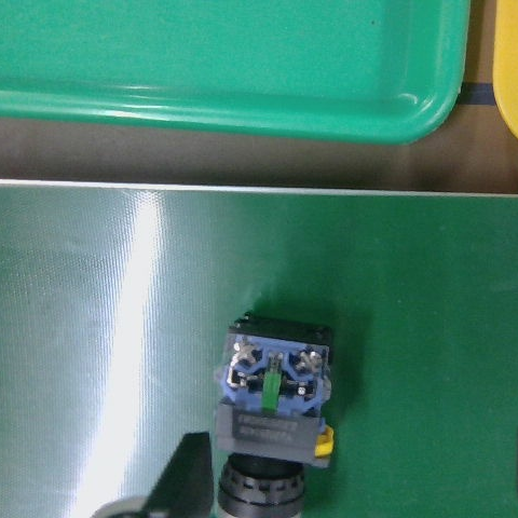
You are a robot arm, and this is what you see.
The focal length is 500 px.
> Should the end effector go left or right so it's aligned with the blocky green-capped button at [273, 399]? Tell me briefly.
Left, judging by the image.
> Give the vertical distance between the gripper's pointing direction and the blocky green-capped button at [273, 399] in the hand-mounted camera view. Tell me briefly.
Just 1.5 cm up.
